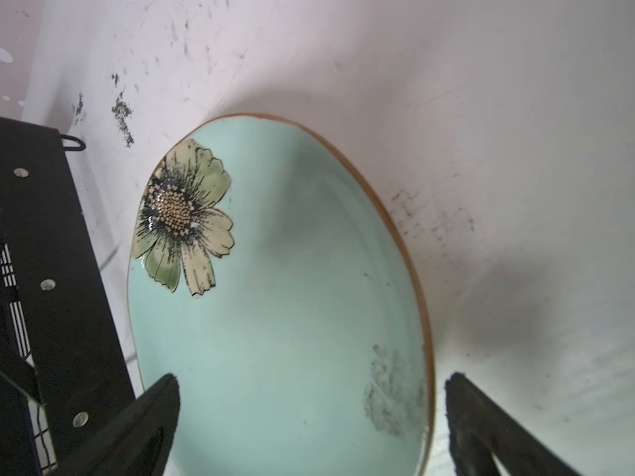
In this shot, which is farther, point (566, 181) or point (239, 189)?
point (239, 189)

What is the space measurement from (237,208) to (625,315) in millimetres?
167

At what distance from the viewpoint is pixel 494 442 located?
0.070 meters

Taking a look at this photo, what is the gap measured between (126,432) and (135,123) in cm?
23.2

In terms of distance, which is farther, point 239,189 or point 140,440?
point 239,189

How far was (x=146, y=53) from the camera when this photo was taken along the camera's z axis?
0.207 m

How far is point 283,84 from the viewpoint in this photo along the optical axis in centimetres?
14.5

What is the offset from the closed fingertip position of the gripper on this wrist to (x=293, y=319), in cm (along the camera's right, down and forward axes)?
(-1.0, -0.8, 4.9)

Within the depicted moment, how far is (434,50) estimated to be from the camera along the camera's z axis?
10.9 cm

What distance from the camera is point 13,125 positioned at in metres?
0.230

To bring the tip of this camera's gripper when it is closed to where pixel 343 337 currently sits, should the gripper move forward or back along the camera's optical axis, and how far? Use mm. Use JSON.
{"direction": "forward", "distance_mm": 34}

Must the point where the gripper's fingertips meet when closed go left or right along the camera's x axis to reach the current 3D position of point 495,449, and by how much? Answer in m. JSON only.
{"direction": "right", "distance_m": 0.048}

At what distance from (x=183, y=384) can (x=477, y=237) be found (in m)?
0.199

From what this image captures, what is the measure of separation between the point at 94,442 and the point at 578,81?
0.563 feet

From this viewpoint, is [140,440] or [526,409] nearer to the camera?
[140,440]

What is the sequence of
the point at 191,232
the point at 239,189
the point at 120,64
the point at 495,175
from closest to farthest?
1. the point at 495,175
2. the point at 239,189
3. the point at 191,232
4. the point at 120,64

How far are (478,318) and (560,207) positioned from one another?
0.154 feet

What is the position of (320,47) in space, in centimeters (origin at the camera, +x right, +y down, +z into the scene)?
(0.1, -9.0, 13.3)

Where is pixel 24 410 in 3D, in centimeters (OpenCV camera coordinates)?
(-37.4, 20.5, 33.5)

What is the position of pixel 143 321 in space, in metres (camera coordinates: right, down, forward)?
(-0.131, 0.059, 0.199)

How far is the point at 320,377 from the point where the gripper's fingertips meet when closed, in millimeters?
45

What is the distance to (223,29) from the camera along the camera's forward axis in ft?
0.542

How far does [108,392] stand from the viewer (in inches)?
7.86

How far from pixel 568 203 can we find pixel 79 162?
0.396 metres

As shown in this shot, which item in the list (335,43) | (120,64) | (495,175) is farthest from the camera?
(120,64)

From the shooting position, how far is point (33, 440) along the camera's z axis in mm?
327

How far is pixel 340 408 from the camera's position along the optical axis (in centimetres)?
13.1
